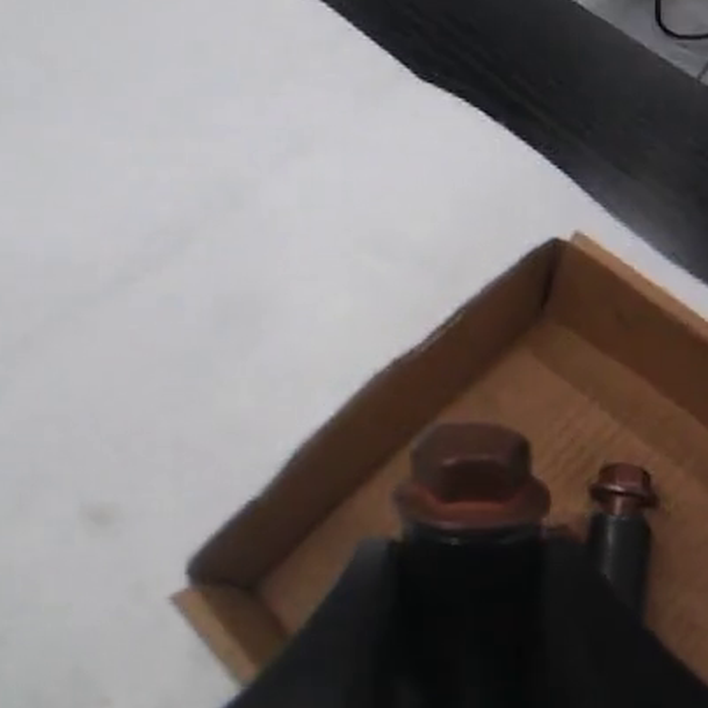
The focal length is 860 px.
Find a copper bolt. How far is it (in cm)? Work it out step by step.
Location: (471, 480)
Endpoints: (411, 476), (533, 476)
Apparent span = 533 - 411 = 122 px
True span ~ 1.5 cm
Depth = focal length * true span / apparent span = 860 * 1.5 / 122 = 10.6 cm
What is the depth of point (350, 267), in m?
0.30
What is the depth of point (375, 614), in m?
0.09
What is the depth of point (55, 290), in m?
0.29
